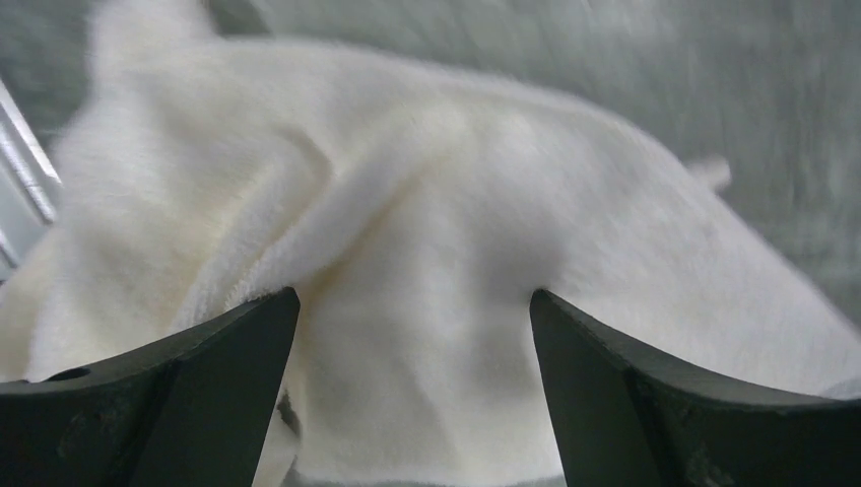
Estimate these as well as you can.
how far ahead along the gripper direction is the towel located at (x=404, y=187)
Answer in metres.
0.026 metres

